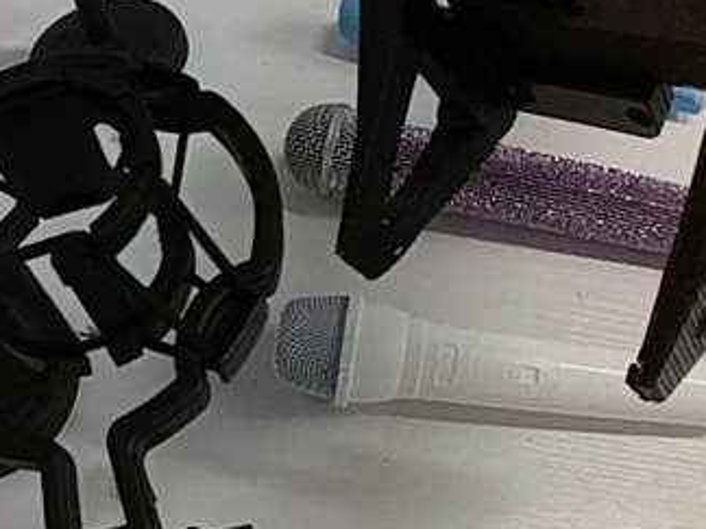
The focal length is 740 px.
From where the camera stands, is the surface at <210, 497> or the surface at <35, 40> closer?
the surface at <210, 497>
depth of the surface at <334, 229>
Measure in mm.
~391 millimeters
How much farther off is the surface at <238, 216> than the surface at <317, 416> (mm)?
~61 millimeters
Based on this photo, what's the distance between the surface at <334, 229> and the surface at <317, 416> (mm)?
~104 millimeters
